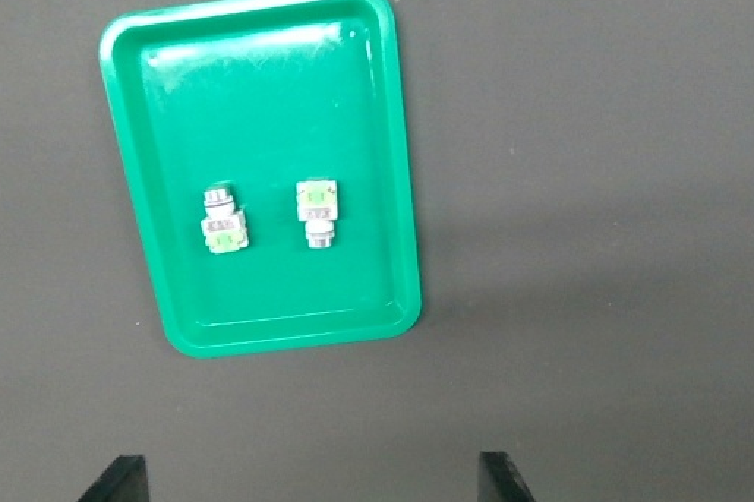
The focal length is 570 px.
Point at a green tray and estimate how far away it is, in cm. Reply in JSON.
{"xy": [261, 94], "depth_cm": 53.5}
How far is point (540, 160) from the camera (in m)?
0.553
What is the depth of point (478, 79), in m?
0.531
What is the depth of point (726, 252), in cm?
58.0
